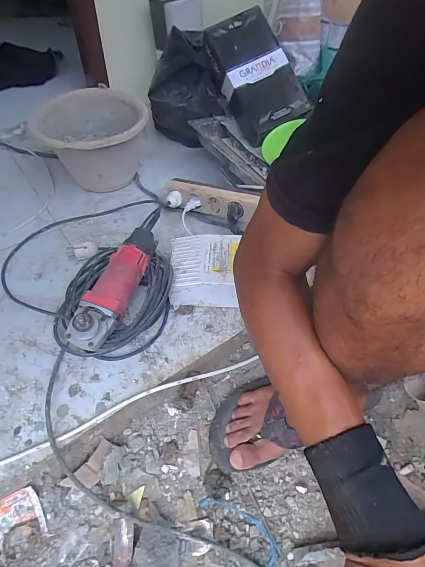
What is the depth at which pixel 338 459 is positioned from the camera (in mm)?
251

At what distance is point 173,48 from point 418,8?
34.35 inches

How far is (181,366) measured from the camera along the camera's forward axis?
536mm

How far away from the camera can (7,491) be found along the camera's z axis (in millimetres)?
434

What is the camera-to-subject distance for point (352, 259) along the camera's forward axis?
15.9 cm

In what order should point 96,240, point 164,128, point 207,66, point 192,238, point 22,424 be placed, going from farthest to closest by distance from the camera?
1. point 164,128
2. point 207,66
3. point 96,240
4. point 192,238
5. point 22,424

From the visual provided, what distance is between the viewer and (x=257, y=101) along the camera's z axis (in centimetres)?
86.2

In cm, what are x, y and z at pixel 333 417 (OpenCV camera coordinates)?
(9.7, 10.8, 26.4)

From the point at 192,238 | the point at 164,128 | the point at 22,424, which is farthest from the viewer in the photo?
the point at 164,128

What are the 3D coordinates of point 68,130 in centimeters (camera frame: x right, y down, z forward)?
(-36.7, -39.0, 83.3)

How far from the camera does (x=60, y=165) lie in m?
0.858

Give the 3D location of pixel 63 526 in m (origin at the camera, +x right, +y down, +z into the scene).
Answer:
(-0.202, 0.329, 0.444)

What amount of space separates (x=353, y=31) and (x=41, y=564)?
0.632m

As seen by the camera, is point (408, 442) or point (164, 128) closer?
point (408, 442)

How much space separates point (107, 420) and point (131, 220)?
0.459 m

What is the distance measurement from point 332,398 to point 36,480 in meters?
0.434

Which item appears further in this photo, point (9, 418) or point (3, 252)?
point (3, 252)

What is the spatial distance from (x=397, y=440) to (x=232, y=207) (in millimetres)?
505

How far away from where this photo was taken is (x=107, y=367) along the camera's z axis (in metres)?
0.531

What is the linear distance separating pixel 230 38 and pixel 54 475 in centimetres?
104.6

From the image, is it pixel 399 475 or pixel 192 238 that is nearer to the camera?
pixel 399 475

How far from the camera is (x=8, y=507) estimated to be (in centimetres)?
44.1

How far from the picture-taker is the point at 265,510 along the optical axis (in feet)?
1.484
